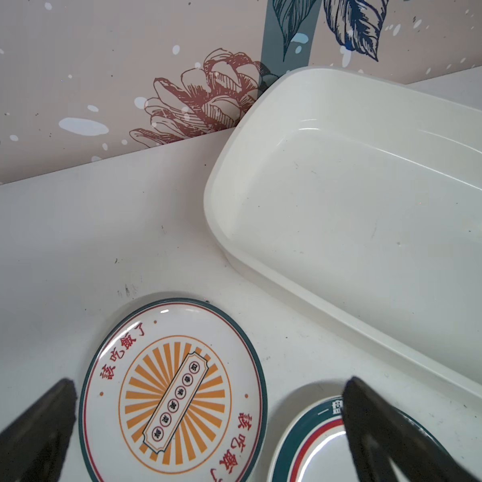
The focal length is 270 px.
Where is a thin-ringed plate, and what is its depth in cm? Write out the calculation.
Location: (173, 405)
Opposite edges: (82, 389), (265, 390)
Size in pixels = √((265 - 82)² + (390 - 389)²) = 183 px
Real size ≈ 18.1 cm
Distance = focal length · real size / size in pixels = 270 · 18.1 / 183 = 26.7 cm
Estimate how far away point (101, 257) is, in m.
0.353
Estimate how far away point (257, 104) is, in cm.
34.8
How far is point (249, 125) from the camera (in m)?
0.344
